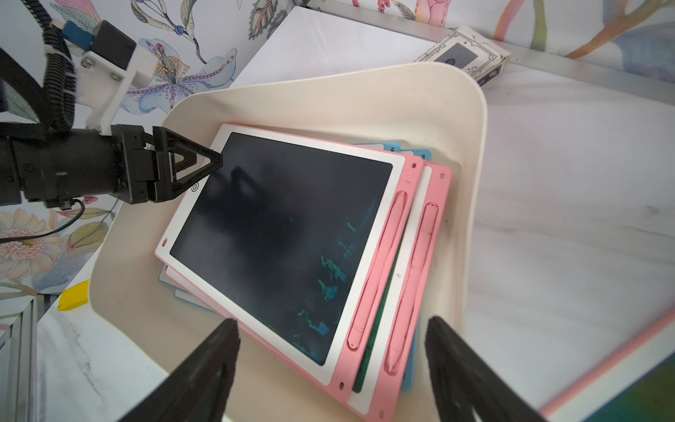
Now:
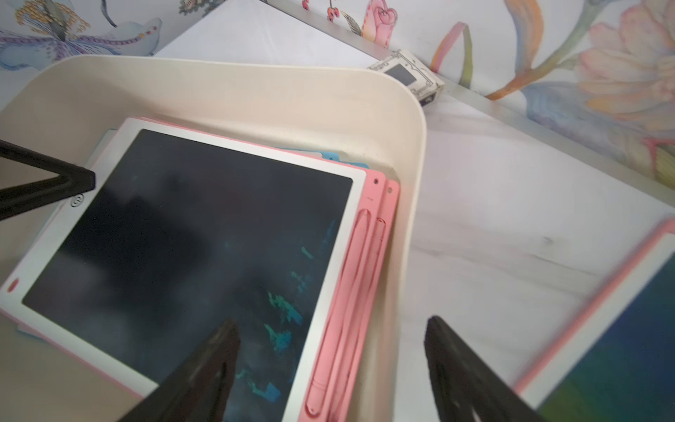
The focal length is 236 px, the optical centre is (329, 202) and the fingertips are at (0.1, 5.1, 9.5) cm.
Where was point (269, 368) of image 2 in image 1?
[321, 312]
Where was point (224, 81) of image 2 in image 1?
[292, 95]
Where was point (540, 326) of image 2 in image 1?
[639, 302]
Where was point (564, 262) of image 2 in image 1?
[670, 234]
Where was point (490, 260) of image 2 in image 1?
[573, 234]
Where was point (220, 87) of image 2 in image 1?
[293, 101]
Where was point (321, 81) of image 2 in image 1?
[379, 80]
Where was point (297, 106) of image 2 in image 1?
[357, 106]
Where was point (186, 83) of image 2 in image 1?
[267, 102]
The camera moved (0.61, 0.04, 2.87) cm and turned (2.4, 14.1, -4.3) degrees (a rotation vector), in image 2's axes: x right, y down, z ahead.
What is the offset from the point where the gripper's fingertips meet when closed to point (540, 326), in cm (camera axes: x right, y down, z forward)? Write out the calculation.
Match in image 1: (639, 302)
Lens distortion: small
Without the rotation = (639, 302) rotated by (-2.4, -14.1, 4.3) degrees = (515, 306)
Parallax in x = 515 - 540 = -25 px
Pixels from centre = 515 - 329 = 186 px
Depth = (focal length * move right - pixels from centre * move ahead) / parallax = (236 * 0.61 - 186 * 2.87) / (-25) = (143.96 - 533.82) / (-25) = -389.86 / (-25) = 15.6 cm
Right of the camera: about 14.0 cm
Down from the camera: about 7.7 cm
Offset = (right, down, depth) - fingertips = (14.0, 7.7, 15.6) - (0.1, 5.1, 9.5) = (13.9, 2.6, 6.1) cm
Between the fingers? no
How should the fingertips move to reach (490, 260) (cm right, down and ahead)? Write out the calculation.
Match in image 1: (573, 234)
Lens distortion: small
Without the rotation = (573, 234) rotated by (-2.4, -14.1, 4.3) degrees = (474, 251)
Parallax in x = 474 - 490 = -16 px
Pixels from centre = 474 - 329 = 145 px
Depth = (focal length * move right - pixels from centre * move ahead) / parallax = (236 * 0.61 - 145 * 2.87) / (-16) = (143.96 - 416.15) / (-16) = -272.19 / (-16) = 17.0 cm
Right of the camera: about 11.6 cm
Down from the camera: about 3.9 cm
Offset = (right, down, depth) - fingertips = (11.6, 3.9, 17.0) - (0.1, 5.1, 9.5) = (11.5, -1.2, 7.5) cm
Between the fingers? no
